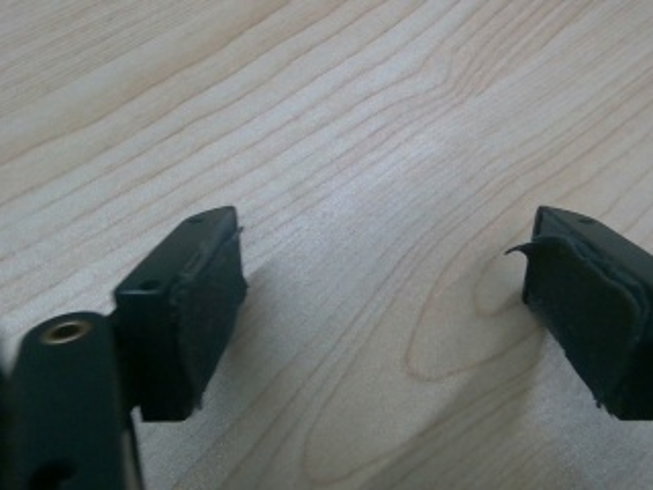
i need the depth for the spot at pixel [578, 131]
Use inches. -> Around 4.9 inches
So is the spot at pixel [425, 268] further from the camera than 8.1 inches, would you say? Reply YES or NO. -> NO
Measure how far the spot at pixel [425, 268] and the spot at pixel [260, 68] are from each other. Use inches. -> Around 3.3 inches
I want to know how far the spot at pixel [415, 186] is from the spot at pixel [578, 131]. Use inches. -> Around 2.1 inches
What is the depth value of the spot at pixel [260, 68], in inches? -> Around 5.6 inches
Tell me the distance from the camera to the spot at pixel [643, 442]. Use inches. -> Around 3.5 inches
